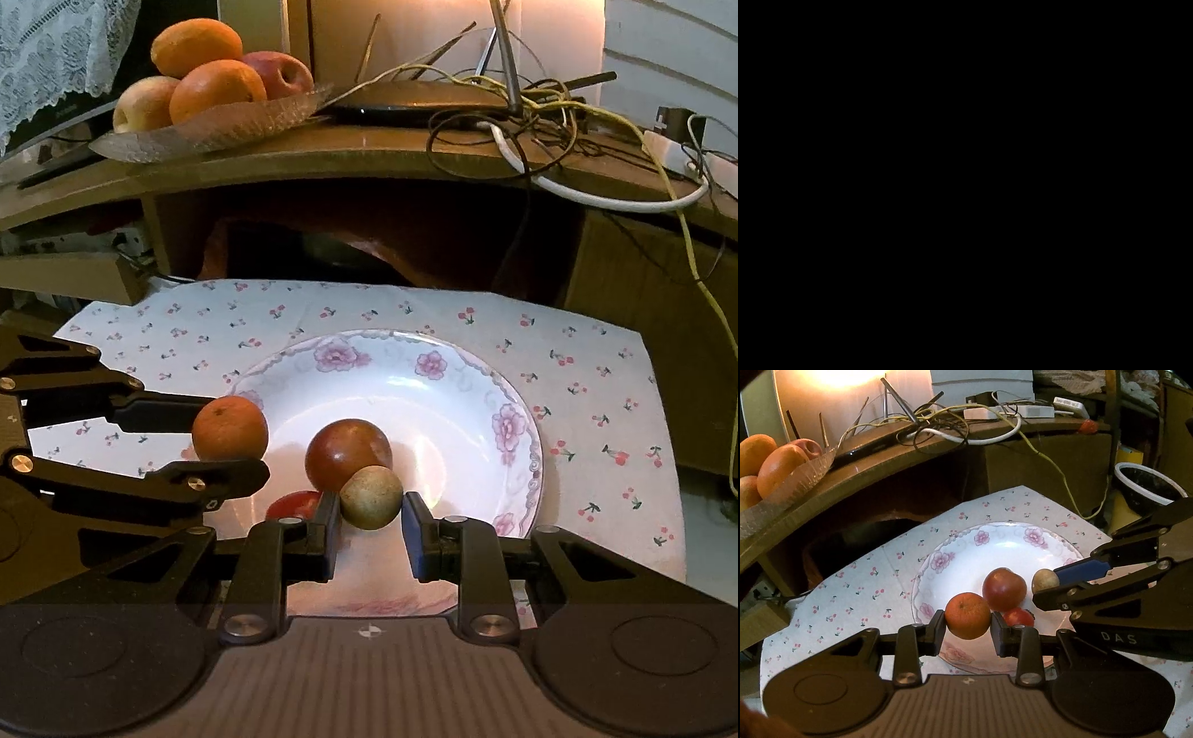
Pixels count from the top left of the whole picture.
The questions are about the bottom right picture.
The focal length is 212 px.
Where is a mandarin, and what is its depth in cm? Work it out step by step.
Position in the image: (968, 615)
Endpoints: (962, 593), (974, 639)
Apparent size = sqrt((974 - 962)**2 + (639 - 593)**2) = 48 px
Physical size ~ 3.4 cm
Distance from the camera = focal length * physical size / apparent size = 212 * 3.4 / 48 = 15.0 cm
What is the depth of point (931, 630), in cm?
11.2
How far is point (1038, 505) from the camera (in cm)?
32.6
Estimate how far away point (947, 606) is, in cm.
15.0
